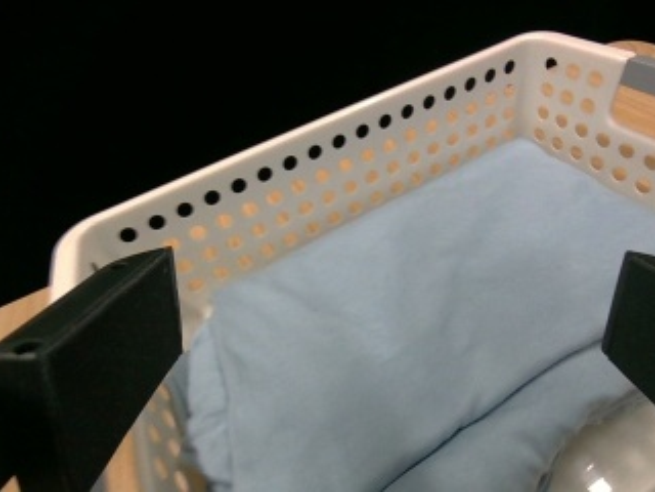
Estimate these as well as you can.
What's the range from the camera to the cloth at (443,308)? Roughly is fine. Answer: about 18 cm
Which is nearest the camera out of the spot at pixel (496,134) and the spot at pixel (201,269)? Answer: the spot at pixel (201,269)
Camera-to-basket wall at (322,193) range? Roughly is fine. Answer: about 26 cm
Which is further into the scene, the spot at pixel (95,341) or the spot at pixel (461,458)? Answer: the spot at pixel (461,458)
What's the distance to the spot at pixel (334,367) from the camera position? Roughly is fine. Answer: about 19 cm
